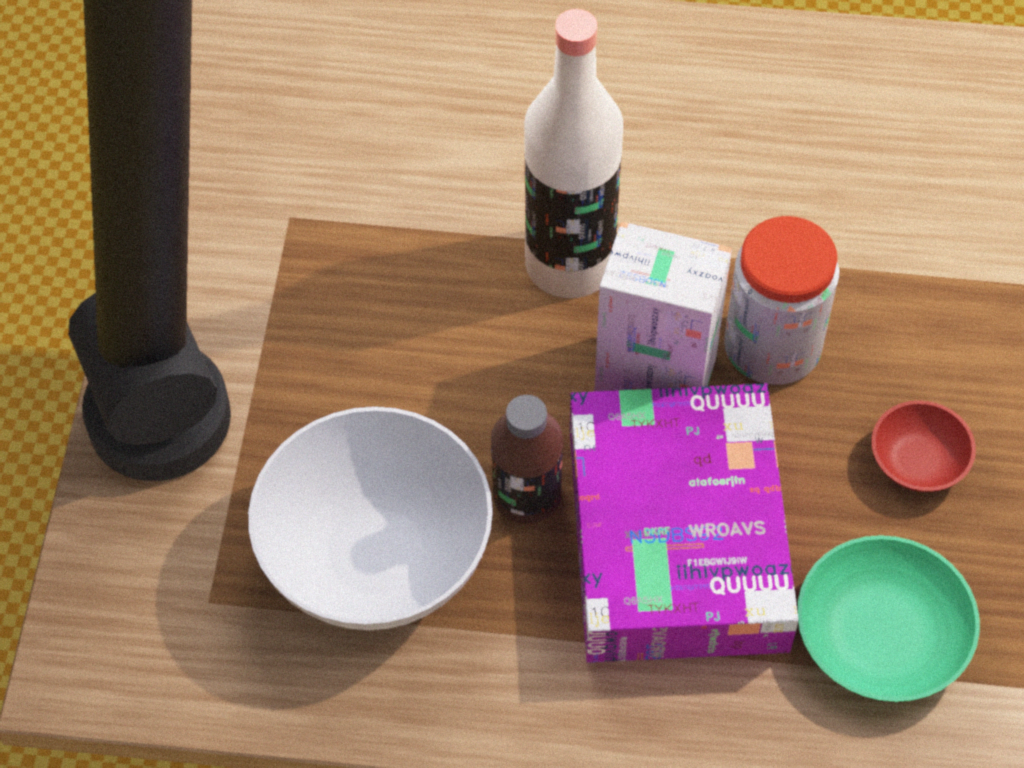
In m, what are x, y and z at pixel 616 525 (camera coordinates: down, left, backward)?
(0.106, -0.079, -1.571)

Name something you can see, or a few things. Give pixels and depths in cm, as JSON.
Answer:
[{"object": "bottle", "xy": [572, 168], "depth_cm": 159.2}, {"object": "bowl", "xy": [923, 446], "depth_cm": 166.6}]

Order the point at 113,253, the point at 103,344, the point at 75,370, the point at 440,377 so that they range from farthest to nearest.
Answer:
the point at 75,370
the point at 440,377
the point at 103,344
the point at 113,253

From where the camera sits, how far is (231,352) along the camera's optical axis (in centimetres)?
172.2

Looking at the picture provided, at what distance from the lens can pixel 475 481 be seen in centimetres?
159.7

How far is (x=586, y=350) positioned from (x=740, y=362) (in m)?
0.128

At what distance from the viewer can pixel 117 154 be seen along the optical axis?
1364mm

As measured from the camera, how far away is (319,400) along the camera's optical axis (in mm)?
1697

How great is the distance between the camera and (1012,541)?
1.626 m

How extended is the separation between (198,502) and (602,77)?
539 mm

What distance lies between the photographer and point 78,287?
8.530ft

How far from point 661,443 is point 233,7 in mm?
620

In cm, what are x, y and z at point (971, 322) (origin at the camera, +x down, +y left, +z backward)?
(-5.1, -38.1, -173.1)

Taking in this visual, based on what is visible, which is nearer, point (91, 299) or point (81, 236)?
point (91, 299)

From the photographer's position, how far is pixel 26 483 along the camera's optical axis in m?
2.458

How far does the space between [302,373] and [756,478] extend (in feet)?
1.267

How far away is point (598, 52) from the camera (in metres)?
1.883
